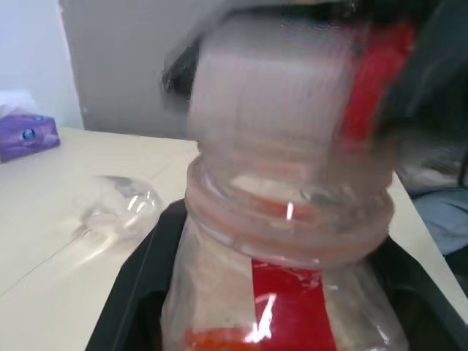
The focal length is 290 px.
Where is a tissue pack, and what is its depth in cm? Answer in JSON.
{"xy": [25, 134], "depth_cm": 52.9}
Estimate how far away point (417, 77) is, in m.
0.062
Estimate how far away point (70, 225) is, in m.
0.338
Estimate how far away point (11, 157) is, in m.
0.517
